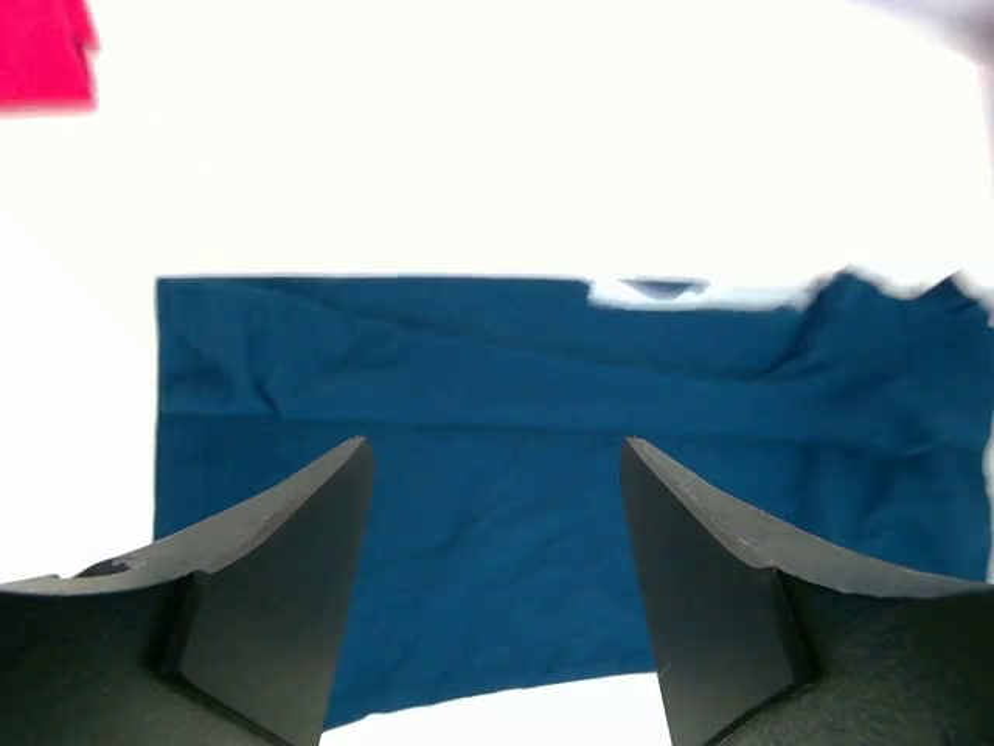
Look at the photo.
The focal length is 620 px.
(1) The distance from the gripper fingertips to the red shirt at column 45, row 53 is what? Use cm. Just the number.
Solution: 37.3
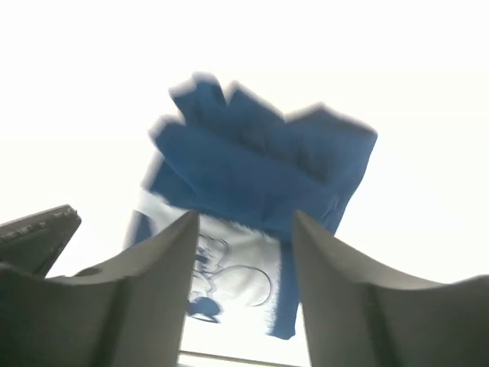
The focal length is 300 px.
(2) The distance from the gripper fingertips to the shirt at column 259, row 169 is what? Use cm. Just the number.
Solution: 10.5
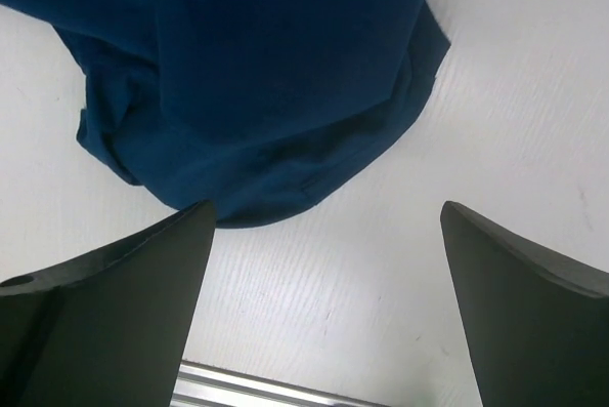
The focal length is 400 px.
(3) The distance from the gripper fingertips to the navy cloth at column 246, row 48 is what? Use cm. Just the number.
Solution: 13.6
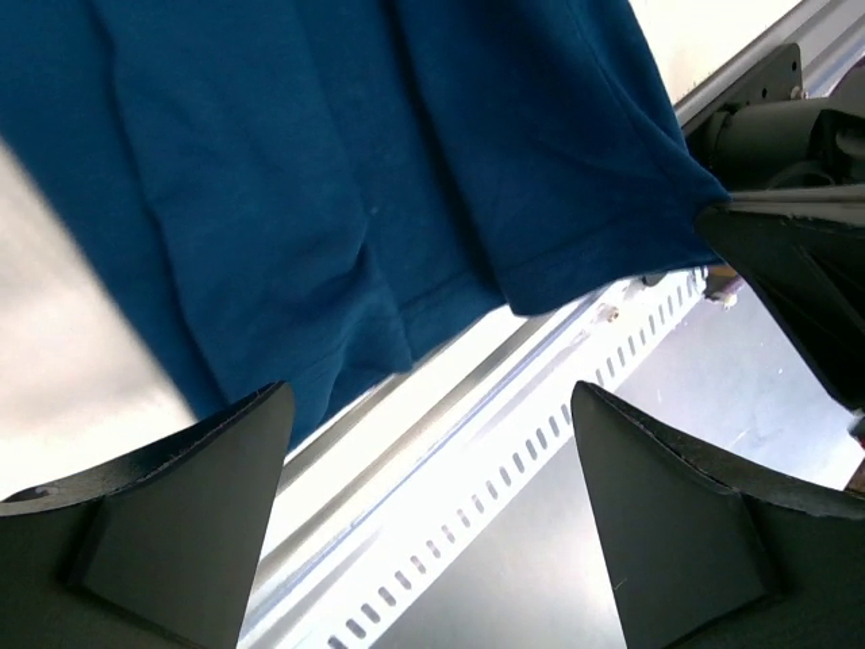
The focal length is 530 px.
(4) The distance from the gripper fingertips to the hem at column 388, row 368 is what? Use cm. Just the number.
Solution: 7.3
